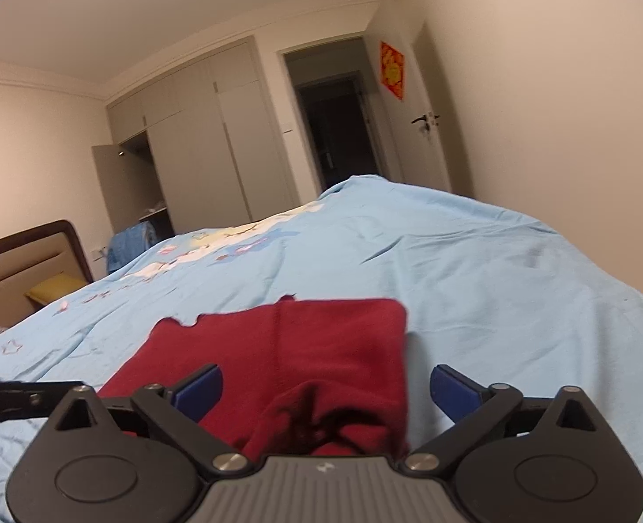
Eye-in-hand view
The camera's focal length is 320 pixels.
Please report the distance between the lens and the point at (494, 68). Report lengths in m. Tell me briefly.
Around 1.55 metres.
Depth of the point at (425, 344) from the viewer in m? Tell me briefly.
Depth: 0.25 metres.
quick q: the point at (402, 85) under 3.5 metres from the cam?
yes
